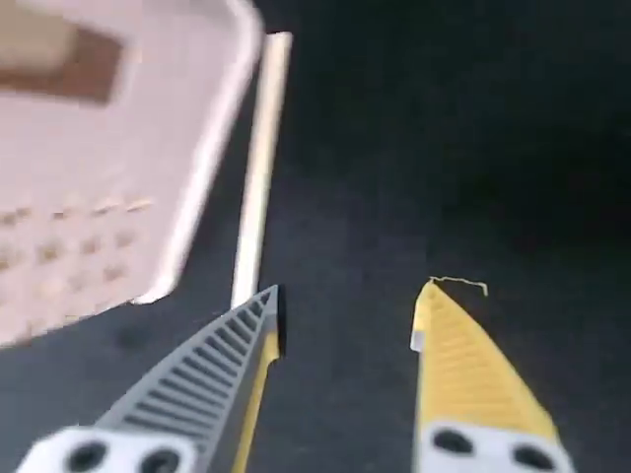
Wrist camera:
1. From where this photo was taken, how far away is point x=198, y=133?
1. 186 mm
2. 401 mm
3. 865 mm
1. 186 mm
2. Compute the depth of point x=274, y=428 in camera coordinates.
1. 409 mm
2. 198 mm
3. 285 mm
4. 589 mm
2. 198 mm
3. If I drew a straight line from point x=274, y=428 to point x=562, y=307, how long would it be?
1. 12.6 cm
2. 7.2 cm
1. 12.6 cm
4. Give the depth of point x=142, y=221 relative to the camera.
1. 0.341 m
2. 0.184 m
2. 0.184 m
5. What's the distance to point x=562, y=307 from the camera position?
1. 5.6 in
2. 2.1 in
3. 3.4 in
1. 5.6 in
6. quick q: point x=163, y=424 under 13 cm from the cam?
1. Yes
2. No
1. Yes
